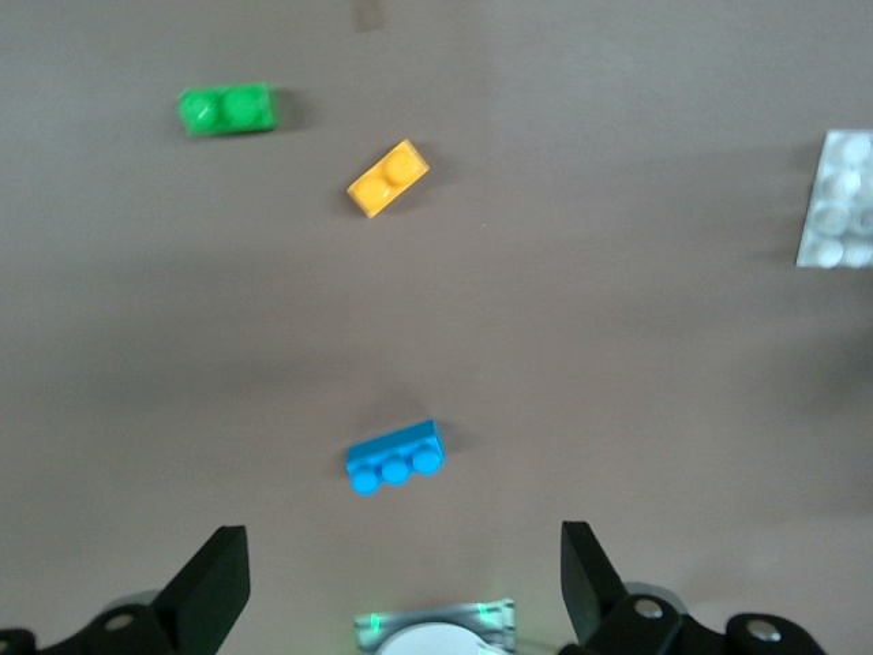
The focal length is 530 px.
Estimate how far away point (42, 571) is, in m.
0.575
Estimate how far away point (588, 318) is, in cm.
53.4
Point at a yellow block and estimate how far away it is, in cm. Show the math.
Pixel: (401, 167)
Edge pixels: (359, 204), (417, 153)
Size in pixels = sqrt((417 - 359)^2 + (204 - 153)^2) = 77 px
True size ≈ 6.3 cm
Distance = focal length * true size / size in pixels = 530 * 6.3 / 77 = 43.4 cm
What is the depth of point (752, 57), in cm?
46.4
